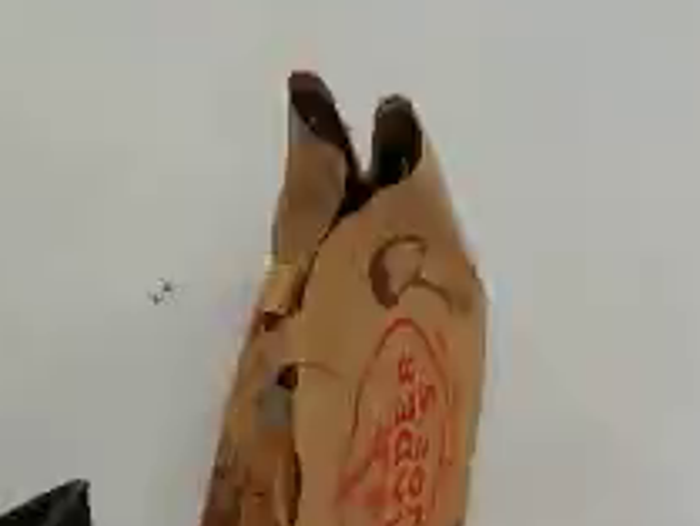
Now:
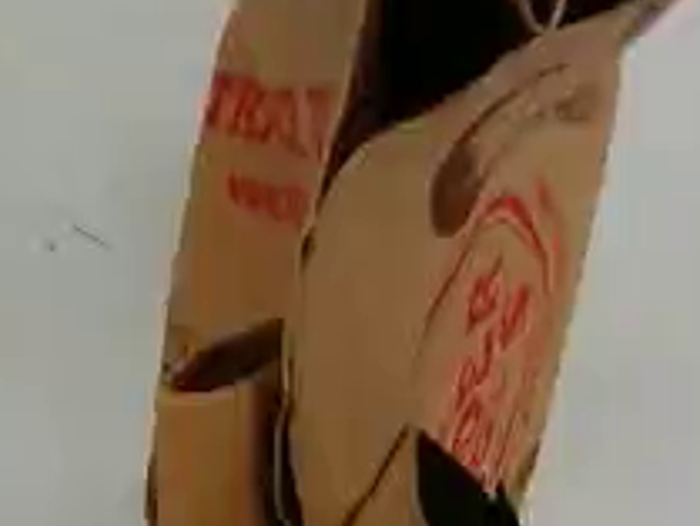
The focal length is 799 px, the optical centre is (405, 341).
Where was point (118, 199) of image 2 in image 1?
out of view
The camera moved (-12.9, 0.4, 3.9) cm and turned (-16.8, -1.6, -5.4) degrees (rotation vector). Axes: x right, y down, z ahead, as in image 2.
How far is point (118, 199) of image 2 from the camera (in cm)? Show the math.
In image 1: out of view, so can't triangulate
Estimated depth ≈ 61.4 cm
